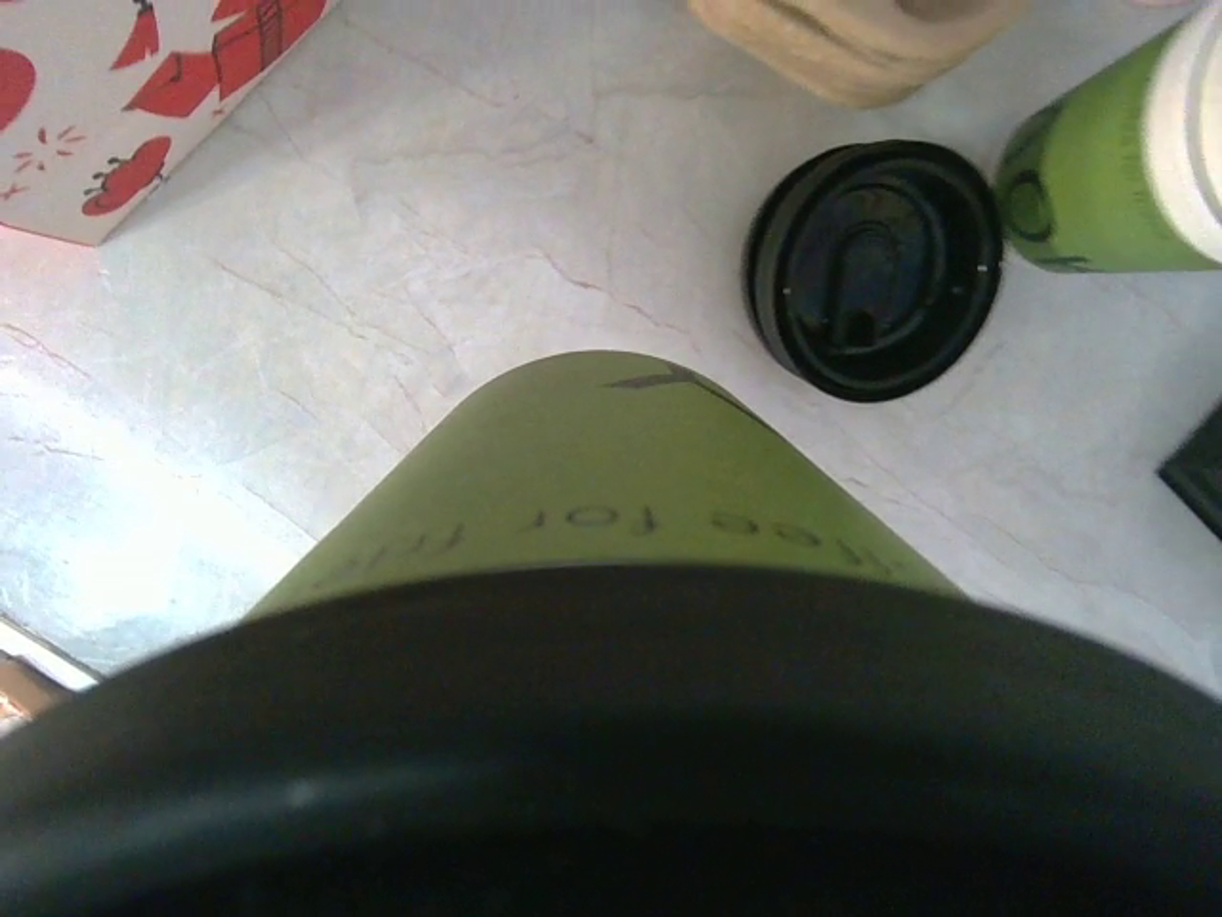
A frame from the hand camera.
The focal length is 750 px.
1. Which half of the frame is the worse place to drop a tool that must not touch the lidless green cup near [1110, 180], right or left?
Right.
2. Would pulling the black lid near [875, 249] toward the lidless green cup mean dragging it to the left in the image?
No.
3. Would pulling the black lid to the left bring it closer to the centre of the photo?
Yes.
